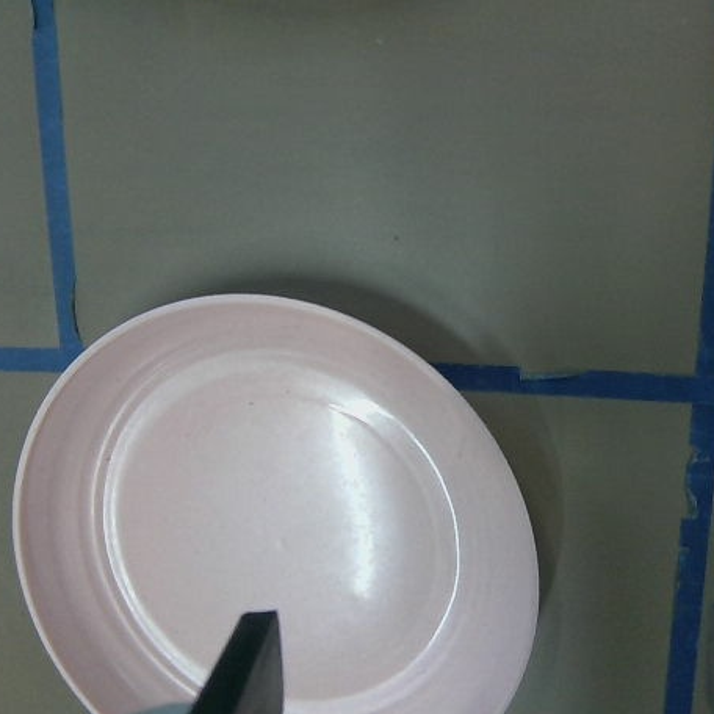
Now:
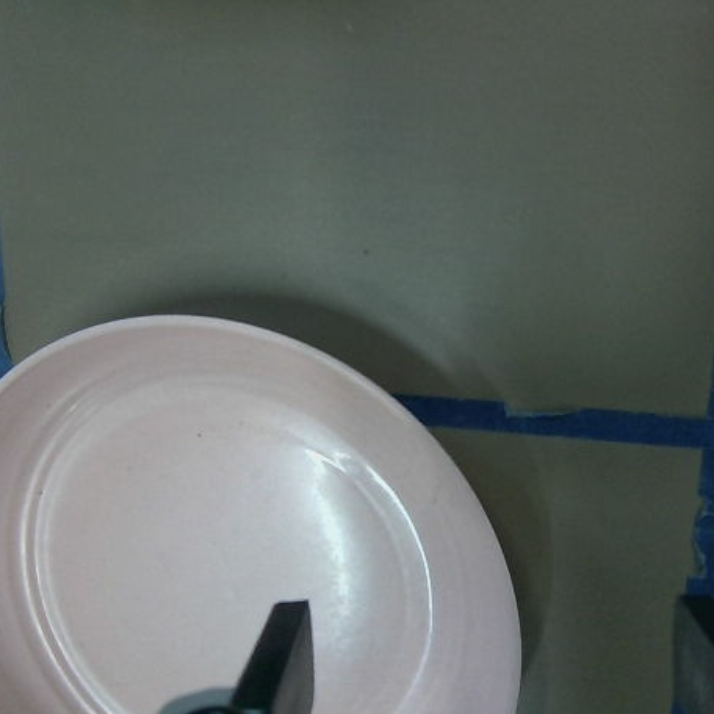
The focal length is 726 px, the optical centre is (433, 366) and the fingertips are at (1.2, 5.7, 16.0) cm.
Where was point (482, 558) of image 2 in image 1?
[504, 505]
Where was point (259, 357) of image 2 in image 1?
[305, 331]
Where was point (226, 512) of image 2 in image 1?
[275, 472]
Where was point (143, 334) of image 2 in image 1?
[202, 313]
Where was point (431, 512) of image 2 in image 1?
[457, 466]
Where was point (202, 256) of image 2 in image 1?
[252, 243]
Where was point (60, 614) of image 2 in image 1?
[125, 569]
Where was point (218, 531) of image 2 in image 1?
[268, 489]
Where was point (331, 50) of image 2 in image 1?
[364, 62]
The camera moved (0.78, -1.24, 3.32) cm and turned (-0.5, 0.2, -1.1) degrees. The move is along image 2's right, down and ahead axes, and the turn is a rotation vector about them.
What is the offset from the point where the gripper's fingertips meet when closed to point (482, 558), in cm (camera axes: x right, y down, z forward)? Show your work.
Match in image 1: (504, 505)
Lens distortion: small
Corrected for the turn = (504, 505) rotated by (0.5, -0.2, 1.1) degrees = (499, 500)
Disparity in y = 500 - 558 = -58 px
Pixels from centre = 500 - 366 = 134 px
Depth = (focal length * move down - pixels from centre * move ahead) / disparity = (726 * (-1.24) - 134 * 3.32) / (-58) = (-900.24 - 444.88) / (-58) = -1345.12 / (-58) = 23.2 cm
Right of the camera = (x - centre x) * depth / focal length = (482 - 433) * 23.2 / 726 = 1.6 cm
Down from the camera = (y - centre y) * depth / focal length = (558 - 366) * 23.2 / 726 = 6.1 cm
From the fingertips = (right, down, depth) - fingertips = (1.6, 6.1, 23.2) - (1.2, 5.7, 16.0) = (0.4, 0.4, 7.2) cm
Is that point where the fingertips would close? no
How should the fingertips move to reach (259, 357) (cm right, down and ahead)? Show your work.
Match in image 1: (305, 331)
Lens distortion: small
Corrected for the turn = (305, 331) rotated by (0.5, -0.2, 1.1) degrees = (303, 322)
Disparity in x = 303 - 259 = 44 px
Pixels from centre = 303 - 433 = -130 px
Depth = (focal length * move right - pixels from centre * move ahead) / disparity = (726 * 0.78 - (-130) * 3.32) / 44 = (566.28 - (-431.6)) / 44 = 997.88 / 44 = 22.7 cm
Right of the camera = (x - centre x) * depth / focal length = (259 - 433) * 22.7 / 726 = -5.4 cm
Down from the camera = (y - centre y) * depth / focal length = (357 - 366) * 22.7 / 726 = -0.3 cm
From the fingertips = (right, down, depth) - fingertips = (-5.4, -0.3, 22.7) - (1.2, 5.7, 16.0) = (-6.6, -6.0, 6.7) cm
Is that point where the fingertips would close? no
